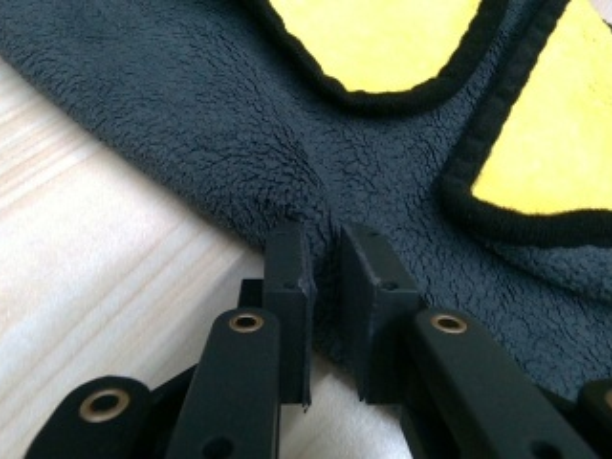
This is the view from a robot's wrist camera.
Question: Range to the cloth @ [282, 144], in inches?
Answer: Roughly 4.4 inches.

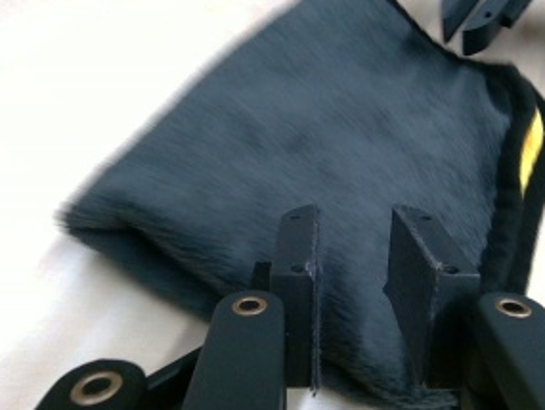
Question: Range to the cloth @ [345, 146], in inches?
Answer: Roughly 7.5 inches.

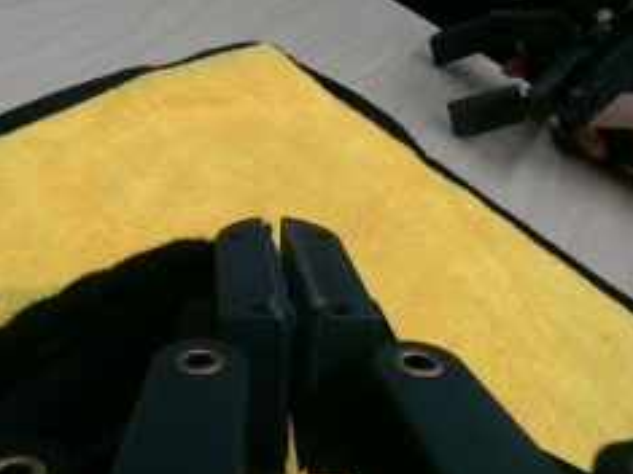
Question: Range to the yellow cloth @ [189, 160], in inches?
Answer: Roughly 9.8 inches.

